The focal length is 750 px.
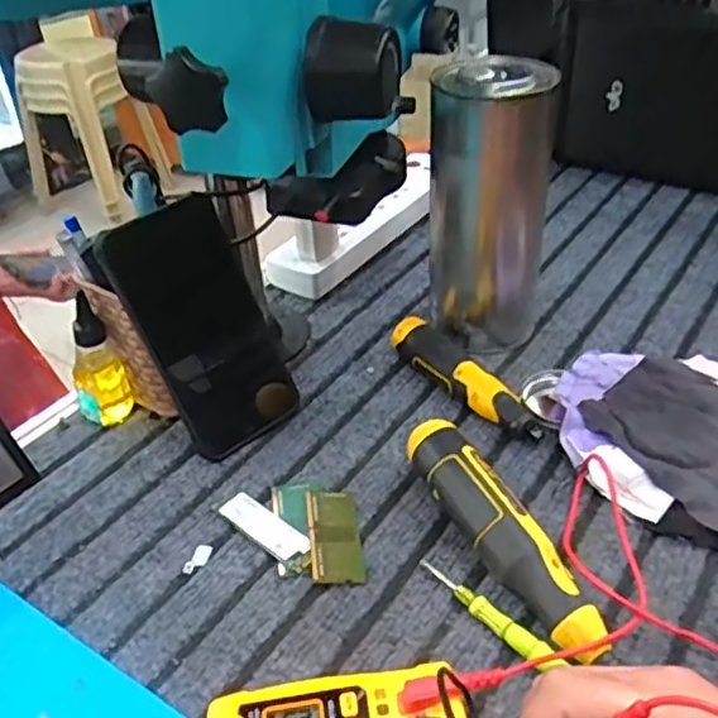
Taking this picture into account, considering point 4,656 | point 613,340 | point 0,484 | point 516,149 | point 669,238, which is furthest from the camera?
point 669,238

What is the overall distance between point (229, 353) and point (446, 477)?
185 mm

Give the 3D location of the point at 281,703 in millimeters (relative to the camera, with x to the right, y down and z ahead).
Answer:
(-36, 157, 341)

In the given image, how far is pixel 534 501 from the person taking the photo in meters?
0.465

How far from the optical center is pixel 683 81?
2.430 feet

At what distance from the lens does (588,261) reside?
691mm

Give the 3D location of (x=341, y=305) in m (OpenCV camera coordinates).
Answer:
(-0.015, -0.047, 0.656)

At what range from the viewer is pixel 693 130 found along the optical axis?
77.4 cm

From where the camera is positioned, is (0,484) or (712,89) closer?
(0,484)

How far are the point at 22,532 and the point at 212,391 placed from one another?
0.499 feet

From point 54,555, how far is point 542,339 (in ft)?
1.265

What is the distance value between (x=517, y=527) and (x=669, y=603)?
0.297 ft

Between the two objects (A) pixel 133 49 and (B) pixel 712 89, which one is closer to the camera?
(A) pixel 133 49

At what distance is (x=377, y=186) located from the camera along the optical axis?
0.516m

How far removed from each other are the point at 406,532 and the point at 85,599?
18.8cm

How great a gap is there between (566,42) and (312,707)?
0.726m

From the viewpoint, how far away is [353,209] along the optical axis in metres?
0.508

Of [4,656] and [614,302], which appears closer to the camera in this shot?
[4,656]

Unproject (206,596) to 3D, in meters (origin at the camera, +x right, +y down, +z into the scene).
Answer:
(-0.086, 0.133, 0.420)

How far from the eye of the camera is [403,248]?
2.401 ft

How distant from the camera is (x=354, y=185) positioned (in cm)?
50.8

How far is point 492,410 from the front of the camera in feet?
1.665

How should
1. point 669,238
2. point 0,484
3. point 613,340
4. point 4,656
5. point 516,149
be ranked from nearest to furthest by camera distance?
1. point 4,656
2. point 0,484
3. point 516,149
4. point 613,340
5. point 669,238
